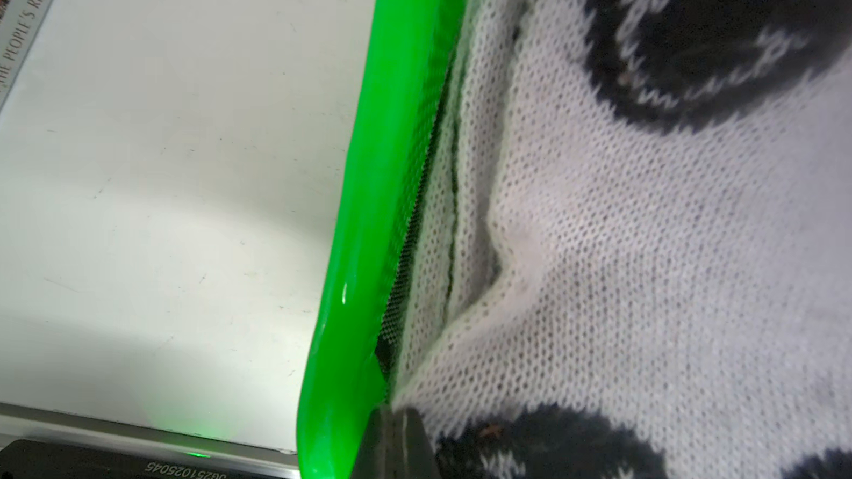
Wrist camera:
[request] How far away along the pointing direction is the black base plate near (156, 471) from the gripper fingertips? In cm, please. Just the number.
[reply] 6.0
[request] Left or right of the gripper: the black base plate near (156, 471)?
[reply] left
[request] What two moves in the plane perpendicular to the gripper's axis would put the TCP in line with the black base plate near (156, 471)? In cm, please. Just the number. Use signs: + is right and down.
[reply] (-13.8, 12.3)
